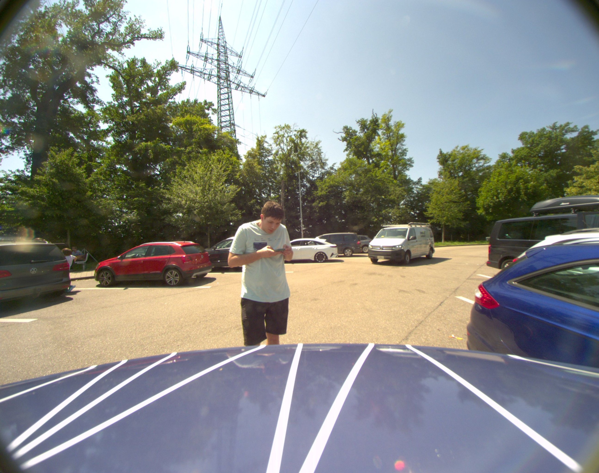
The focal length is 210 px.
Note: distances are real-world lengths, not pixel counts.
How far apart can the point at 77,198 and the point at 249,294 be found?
51.6 feet

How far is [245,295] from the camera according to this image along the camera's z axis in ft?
6.10

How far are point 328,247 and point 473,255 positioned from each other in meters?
10.9

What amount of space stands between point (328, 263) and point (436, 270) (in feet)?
17.7

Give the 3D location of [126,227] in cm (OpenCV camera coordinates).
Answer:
(-1688, -111, 2036)

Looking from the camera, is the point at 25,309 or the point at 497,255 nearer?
the point at 25,309

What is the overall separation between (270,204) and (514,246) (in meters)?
21.6

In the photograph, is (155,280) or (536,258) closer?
(536,258)

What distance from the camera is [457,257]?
1372 cm

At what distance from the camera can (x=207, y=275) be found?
7737 mm

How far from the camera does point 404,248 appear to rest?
999 centimetres

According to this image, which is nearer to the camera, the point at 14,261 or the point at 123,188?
the point at 14,261

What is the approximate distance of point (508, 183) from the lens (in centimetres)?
2428

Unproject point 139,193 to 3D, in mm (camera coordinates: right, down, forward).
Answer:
(-15768, -4397, 20636)

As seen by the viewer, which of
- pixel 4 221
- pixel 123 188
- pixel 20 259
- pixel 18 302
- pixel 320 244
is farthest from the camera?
pixel 123 188

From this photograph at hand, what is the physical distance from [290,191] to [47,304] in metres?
24.6

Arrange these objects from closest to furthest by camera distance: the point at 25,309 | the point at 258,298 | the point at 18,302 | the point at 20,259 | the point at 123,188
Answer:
the point at 258,298 → the point at 18,302 → the point at 25,309 → the point at 20,259 → the point at 123,188

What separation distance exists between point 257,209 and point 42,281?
17691 mm

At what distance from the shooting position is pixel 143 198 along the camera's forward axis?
20105 mm

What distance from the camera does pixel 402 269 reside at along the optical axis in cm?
960

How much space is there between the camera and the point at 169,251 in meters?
7.03

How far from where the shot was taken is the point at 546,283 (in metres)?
1.46

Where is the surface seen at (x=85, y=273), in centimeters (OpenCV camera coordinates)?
(-1069, 170, 1047)
